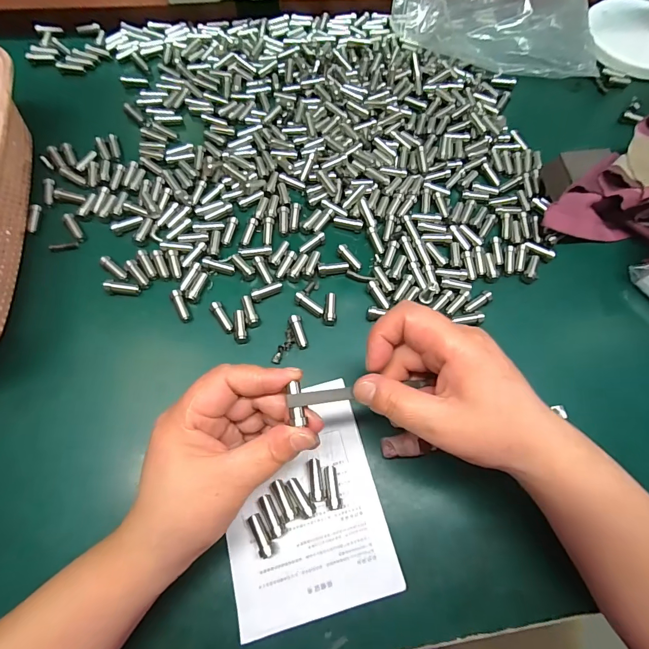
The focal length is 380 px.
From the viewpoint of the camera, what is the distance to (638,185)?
1.082 ft

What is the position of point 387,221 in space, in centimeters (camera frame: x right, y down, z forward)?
(5.8, -9.5, 35.1)

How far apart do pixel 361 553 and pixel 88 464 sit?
208mm

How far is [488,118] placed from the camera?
40.0 centimetres

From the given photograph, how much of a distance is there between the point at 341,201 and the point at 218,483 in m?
0.266

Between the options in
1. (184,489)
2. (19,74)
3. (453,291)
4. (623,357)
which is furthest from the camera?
(19,74)

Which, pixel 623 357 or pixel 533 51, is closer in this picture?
pixel 623 357

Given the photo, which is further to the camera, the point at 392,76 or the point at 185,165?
the point at 392,76

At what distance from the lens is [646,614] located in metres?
0.200

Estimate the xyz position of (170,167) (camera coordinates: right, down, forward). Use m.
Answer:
(-0.149, -0.152, 0.367)

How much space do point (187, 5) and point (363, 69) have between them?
0.222 m

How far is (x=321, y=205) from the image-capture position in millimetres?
353

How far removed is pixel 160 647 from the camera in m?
0.225

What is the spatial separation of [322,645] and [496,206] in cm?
37.3

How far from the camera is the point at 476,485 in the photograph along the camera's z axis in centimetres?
26.7

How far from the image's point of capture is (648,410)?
350 mm

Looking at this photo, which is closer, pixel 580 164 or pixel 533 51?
pixel 580 164

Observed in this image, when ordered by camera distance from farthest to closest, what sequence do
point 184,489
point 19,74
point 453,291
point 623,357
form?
1. point 19,74
2. point 623,357
3. point 453,291
4. point 184,489

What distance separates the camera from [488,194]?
0.370 meters

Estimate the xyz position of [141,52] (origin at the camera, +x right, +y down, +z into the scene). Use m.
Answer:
(-0.207, -0.307, 0.430)

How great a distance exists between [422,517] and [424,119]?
0.383 meters

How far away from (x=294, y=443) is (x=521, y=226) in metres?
0.297

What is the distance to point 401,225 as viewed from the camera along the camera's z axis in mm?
353
